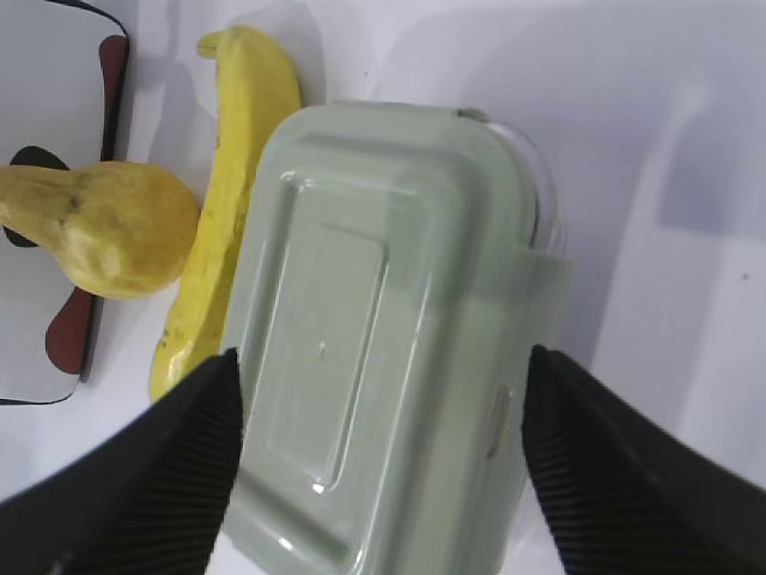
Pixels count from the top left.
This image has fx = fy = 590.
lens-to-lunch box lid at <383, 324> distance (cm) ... 15.9
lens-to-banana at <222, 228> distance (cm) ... 24.6
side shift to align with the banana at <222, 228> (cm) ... 6.4 left
